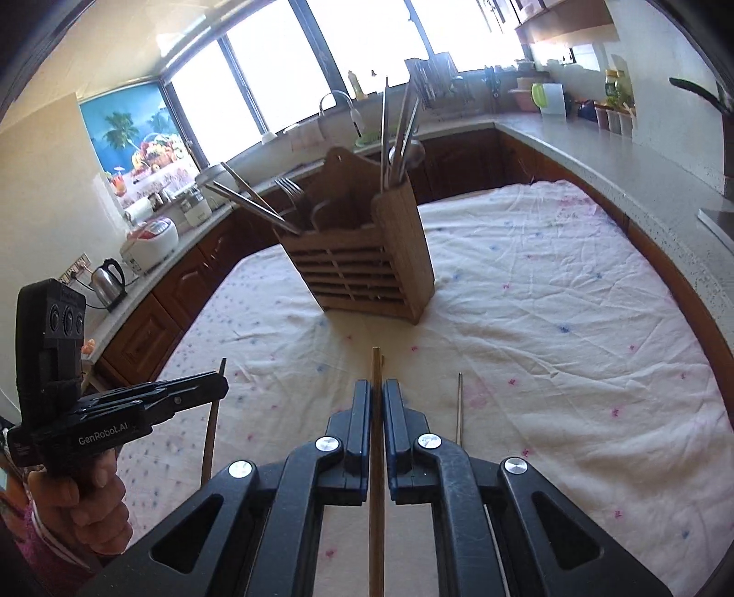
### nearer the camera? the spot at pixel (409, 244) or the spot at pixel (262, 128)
the spot at pixel (409, 244)

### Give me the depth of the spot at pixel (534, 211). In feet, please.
1.2 feet

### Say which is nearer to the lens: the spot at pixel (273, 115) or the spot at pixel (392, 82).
the spot at pixel (392, 82)

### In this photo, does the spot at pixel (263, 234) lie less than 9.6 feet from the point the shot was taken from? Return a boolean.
true

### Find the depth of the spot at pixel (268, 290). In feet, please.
1.6 feet

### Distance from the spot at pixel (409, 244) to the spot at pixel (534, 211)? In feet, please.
0.9 feet

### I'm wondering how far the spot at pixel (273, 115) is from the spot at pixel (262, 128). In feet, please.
0.5 feet

